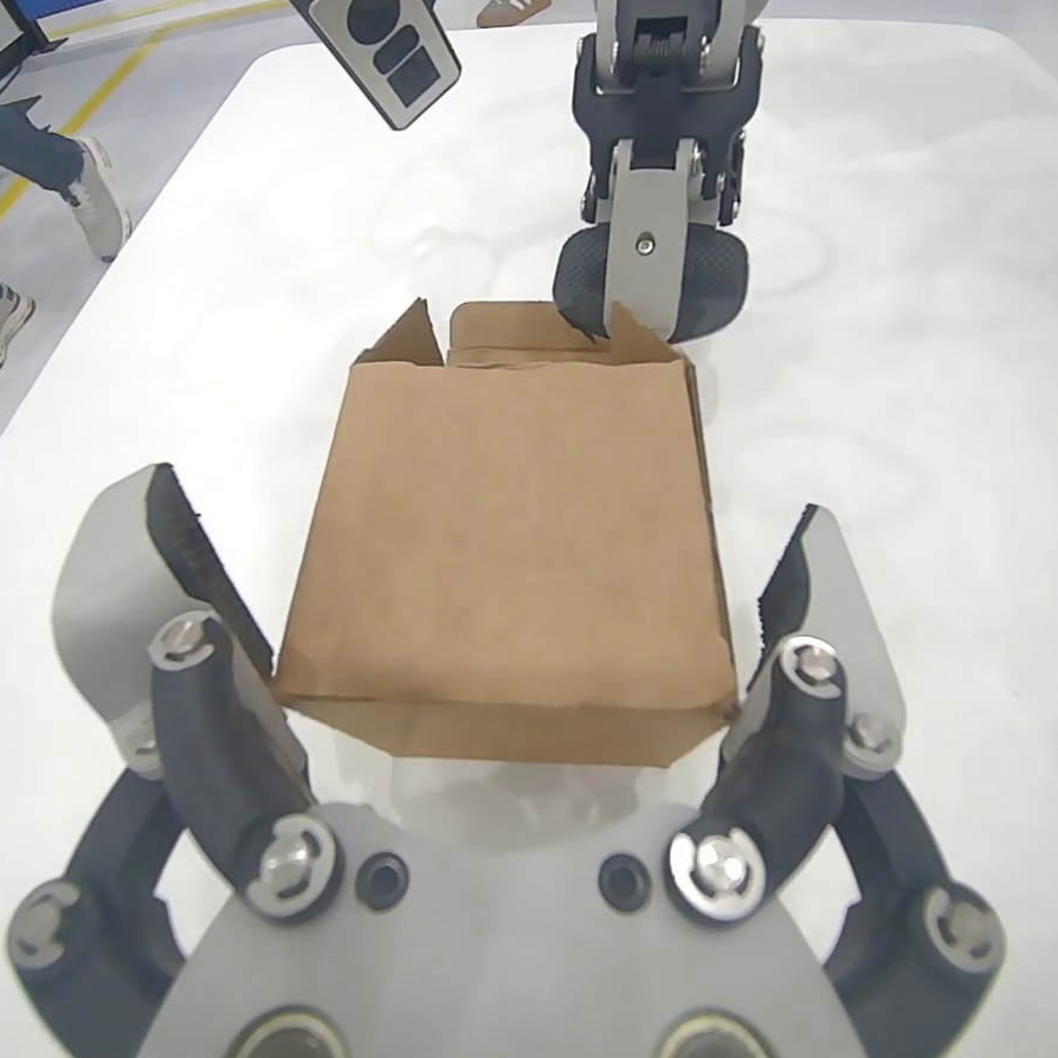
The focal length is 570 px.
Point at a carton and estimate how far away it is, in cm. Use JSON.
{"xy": [510, 513], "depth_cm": 11.1}
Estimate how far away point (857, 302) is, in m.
0.250
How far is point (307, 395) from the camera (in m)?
0.246
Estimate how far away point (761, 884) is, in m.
0.054
